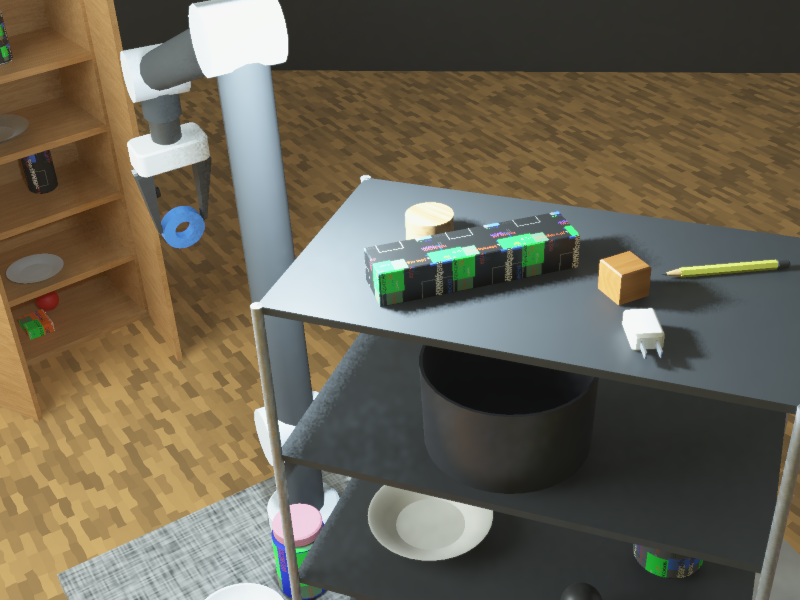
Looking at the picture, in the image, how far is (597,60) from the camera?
14.307 ft

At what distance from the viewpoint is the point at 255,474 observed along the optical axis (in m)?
2.44

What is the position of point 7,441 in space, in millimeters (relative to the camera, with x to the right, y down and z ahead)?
(-961, 346, 2572)

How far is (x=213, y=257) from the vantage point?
326.1 cm

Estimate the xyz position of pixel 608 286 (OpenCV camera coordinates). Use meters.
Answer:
(0.183, -0.012, 0.920)

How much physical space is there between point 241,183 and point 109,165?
1731mm

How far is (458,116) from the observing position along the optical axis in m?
4.07

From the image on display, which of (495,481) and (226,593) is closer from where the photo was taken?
(495,481)

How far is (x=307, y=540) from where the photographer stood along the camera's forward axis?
1284 millimetres

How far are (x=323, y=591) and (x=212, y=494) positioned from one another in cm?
109.9

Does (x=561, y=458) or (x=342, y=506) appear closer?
(x=561, y=458)

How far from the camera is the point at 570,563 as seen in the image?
1.13 m

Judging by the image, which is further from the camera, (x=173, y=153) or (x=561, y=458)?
(x=173, y=153)

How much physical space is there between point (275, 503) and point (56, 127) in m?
1.59

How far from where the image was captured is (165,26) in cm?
449.7

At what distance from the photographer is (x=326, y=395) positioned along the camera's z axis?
110.8cm

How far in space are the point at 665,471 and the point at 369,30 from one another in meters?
3.67
